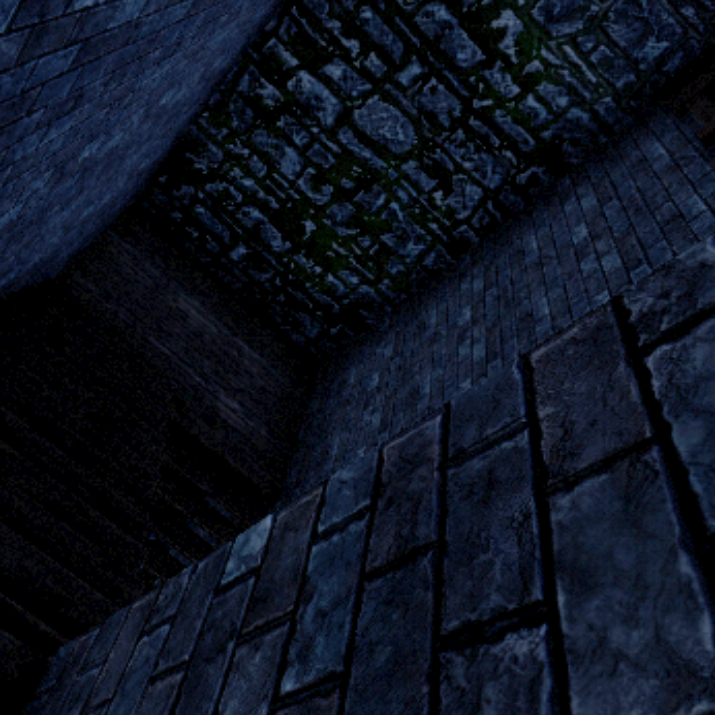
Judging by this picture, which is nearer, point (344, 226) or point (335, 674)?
point (335, 674)

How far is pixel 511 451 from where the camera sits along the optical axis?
1.18m

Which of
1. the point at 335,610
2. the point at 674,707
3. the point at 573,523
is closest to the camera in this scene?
the point at 674,707

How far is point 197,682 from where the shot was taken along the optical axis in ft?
4.62

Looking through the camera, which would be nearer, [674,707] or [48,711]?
[674,707]

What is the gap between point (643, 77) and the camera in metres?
8.21

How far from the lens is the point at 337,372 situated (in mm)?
10188

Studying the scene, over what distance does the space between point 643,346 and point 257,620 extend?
0.92 m

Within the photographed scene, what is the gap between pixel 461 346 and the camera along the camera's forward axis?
770cm

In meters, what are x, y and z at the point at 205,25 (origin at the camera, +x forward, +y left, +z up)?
(4.85, 1.16, 2.51)

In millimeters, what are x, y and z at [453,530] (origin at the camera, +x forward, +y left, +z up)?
(1141, -148, -284)

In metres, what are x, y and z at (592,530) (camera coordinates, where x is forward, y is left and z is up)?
(0.94, -0.29, -0.22)

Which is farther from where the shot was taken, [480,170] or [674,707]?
[480,170]

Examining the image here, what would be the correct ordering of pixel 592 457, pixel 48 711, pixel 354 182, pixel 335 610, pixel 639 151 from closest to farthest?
pixel 592 457 < pixel 335 610 < pixel 48 711 < pixel 639 151 < pixel 354 182

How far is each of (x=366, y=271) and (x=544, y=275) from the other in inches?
125

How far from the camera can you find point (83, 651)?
2102mm

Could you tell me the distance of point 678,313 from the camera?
112cm

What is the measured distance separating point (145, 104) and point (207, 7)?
0.93m

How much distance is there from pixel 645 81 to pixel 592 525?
8525mm

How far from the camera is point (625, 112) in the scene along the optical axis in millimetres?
8434

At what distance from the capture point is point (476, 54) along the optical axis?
821 cm

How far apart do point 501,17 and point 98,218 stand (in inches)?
204

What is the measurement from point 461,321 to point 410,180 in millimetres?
2240
